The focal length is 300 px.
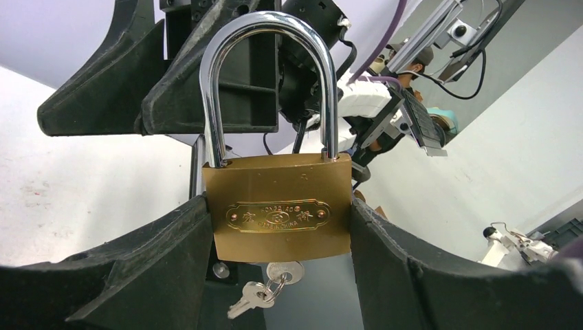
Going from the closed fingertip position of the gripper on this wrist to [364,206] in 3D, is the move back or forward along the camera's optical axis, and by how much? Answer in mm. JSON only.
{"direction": "back", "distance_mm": 24}

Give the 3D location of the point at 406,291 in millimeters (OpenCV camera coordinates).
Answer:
(27, 28, 67)

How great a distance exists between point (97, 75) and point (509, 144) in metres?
2.603

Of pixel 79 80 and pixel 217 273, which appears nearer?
pixel 79 80

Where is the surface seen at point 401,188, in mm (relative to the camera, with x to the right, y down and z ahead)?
(991, 178, 2644)

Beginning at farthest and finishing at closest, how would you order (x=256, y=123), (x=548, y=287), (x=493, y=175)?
(x=493, y=175)
(x=256, y=123)
(x=548, y=287)

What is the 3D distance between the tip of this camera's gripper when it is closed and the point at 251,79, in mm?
71

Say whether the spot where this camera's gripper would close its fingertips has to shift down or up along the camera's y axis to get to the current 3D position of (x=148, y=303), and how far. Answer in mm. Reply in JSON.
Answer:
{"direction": "down", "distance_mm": 19}

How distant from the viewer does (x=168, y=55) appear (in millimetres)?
203

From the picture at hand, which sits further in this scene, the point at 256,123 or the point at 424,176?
the point at 424,176

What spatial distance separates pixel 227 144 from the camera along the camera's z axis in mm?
794

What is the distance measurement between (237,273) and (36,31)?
0.581 meters

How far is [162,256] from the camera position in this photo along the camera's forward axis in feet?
0.286

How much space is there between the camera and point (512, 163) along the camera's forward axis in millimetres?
2076

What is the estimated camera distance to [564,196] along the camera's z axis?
5.983 feet

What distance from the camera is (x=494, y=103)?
7.548ft

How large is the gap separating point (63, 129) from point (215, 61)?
8.3 centimetres

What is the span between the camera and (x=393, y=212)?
8.582 ft

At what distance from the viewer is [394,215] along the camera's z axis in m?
2.598

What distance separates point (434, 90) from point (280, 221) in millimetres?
2954

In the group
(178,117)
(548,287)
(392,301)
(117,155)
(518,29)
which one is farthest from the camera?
(518,29)

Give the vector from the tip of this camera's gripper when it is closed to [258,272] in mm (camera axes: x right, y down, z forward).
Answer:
(-52, 176, 401)

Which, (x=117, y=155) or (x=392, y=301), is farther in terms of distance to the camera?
(x=117, y=155)

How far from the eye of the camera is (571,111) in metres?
1.940

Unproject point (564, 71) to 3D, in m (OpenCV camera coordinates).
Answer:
(1.908, -0.671, 2.042)

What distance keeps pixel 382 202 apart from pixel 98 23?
8.410ft

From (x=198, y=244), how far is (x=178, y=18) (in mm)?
164
